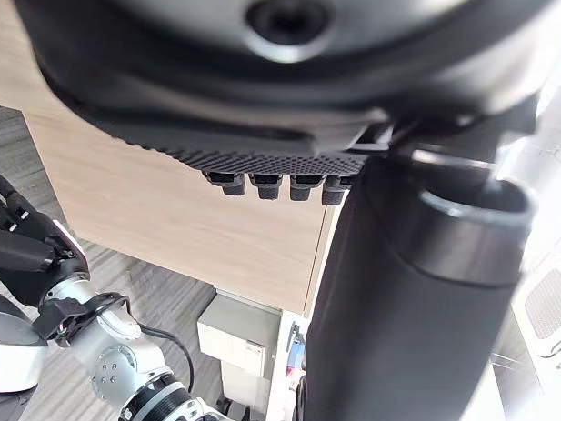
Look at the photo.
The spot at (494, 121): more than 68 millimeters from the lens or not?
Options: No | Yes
No
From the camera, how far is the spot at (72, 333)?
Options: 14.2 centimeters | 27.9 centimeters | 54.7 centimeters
27.9 centimeters
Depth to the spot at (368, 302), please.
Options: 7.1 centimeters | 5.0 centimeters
5.0 centimeters
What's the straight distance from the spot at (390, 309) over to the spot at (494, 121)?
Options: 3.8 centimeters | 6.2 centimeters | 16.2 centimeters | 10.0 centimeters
3.8 centimeters
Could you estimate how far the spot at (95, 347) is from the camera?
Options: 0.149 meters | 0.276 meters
0.276 meters
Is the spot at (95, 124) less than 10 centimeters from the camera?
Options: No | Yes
Yes
